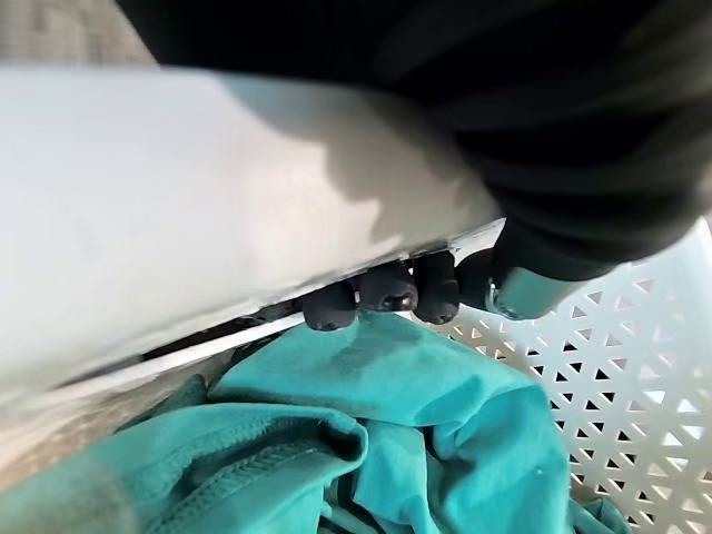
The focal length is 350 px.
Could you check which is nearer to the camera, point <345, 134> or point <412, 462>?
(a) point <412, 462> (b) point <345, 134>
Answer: b
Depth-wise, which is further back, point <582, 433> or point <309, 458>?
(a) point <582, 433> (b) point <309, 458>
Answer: a
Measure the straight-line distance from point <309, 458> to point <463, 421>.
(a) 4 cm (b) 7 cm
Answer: b
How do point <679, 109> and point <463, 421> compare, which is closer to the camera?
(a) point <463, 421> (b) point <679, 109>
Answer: b
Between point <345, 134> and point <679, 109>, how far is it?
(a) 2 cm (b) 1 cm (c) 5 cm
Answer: c
